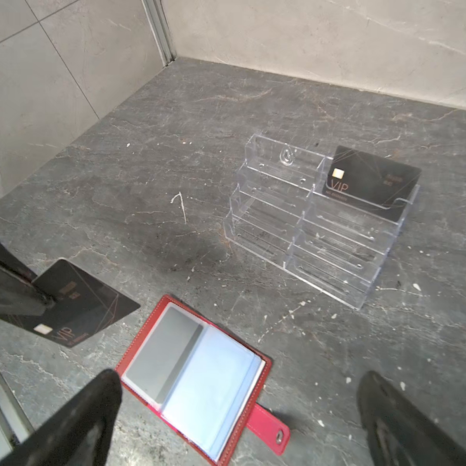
<question>Is the card holder seen at (254, 418) or the grey rectangle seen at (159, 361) located closer to the gripper's fingertips?
A. the grey rectangle
B. the card holder</question>
<answer>B. the card holder</answer>
<question>Going from the black credit card seen at (369, 181) to the grey rectangle seen at (159, 361), what are the camera-frame left/right, up/down and forward/back distances?
A. right: 23.5 cm, up: 19.1 cm, forward: 1.5 cm
B. right: 23.5 cm, down: 19.1 cm, forward: 1.5 cm
C. left: 23.5 cm, down: 19.1 cm, forward: 1.5 cm
D. left: 23.5 cm, up: 19.1 cm, forward: 1.5 cm</question>
<answer>C. left: 23.5 cm, down: 19.1 cm, forward: 1.5 cm</answer>
